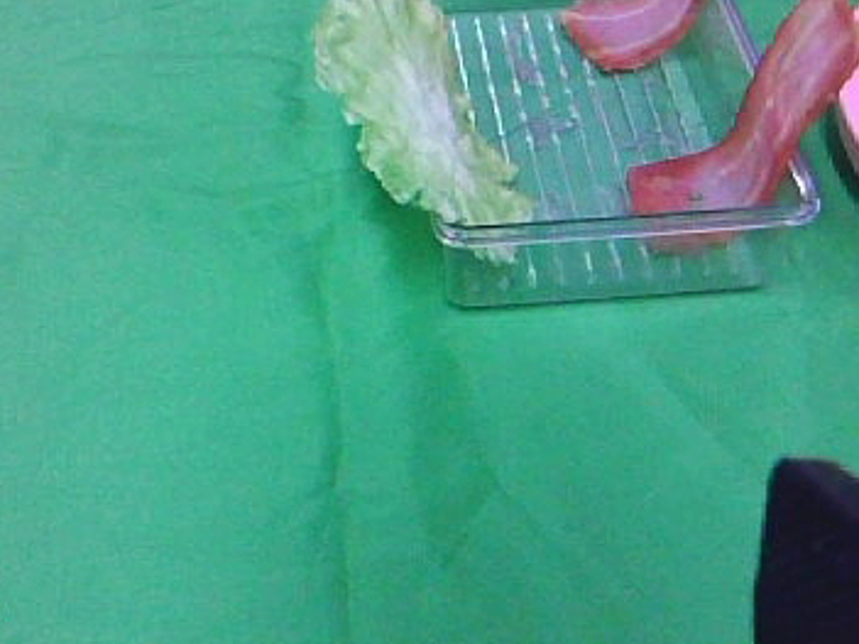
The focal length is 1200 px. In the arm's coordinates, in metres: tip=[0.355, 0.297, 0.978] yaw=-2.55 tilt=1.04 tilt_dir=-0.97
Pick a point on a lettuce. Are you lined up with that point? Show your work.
Lettuce: at (383, 45)
Spot straight below the gripper: below the picture
Offset right in the picture ≈ 0.007 m
Offset up in the picture ≈ 0.278 m
Picture right, in the arm's axes = (cos(yaw), sin(yaw)) = (cos(-2.55), sin(-2.55)) = (-0.830, -0.558)
Picture up, in the arm's axes = (-sin(yaw), cos(yaw)) = (0.558, -0.830)
Move = offset right × picture right + offset up × picture up = 0.007 × (-0.830, -0.558) + 0.278 × (0.558, -0.830) = (0.149, -0.235) m
Goal = tip + move = (0.355, 0.297) + (0.149, -0.235) = (0.504, 0.062) m
Distance to move = √(0.149² + (-0.235)²) = 0.278 m
Lined up (within 0.02 m)? 0.278 ≥ 0.02, so no
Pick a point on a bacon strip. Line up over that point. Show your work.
Bacon strip: at (622, 33)
Spot straight below the gripper: below the picture
Offset right in the picture ≈ 0.116 m
Offset up in the picture ≈ 0.357 m
Picture right, in the arm's axes = (cos(yaw), sin(yaw)) = (cos(-2.55), sin(-2.55)) = (-0.830, -0.558)
Picture up, in the arm's axes = (-sin(yaw), cos(yaw)) = (0.558, -0.830)
Move = offset right × picture right + offset up × picture up = 0.116 × (-0.830, -0.558) + 0.357 × (0.558, -0.830) = (0.103, -0.361) m
Goal = tip + move = (0.355, 0.297) + (0.103, -0.361) = (0.458, -0.064) m
Distance to move = √(0.103² + (-0.361)²) = 0.375 m
Lined up to begin with (within 0.02 m)? 0.375 ≥ 0.02, so no
